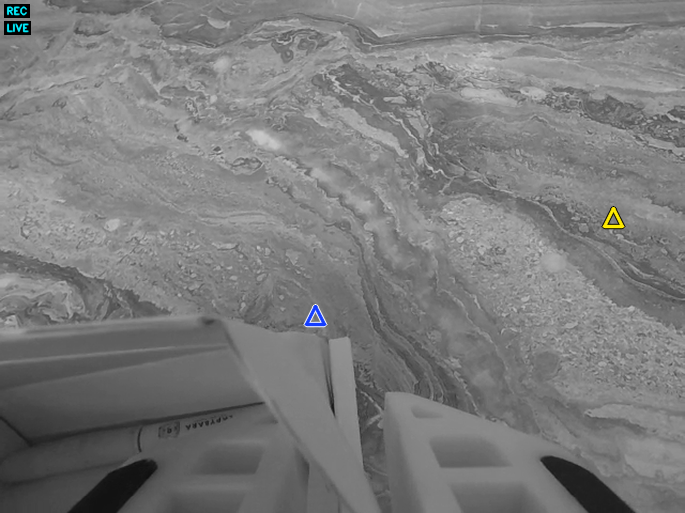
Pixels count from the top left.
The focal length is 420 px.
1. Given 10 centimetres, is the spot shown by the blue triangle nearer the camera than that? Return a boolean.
False
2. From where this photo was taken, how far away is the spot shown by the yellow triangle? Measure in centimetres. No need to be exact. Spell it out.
Twenty-two centimetres
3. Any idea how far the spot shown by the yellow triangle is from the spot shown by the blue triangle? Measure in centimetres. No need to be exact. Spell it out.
Seventeen centimetres
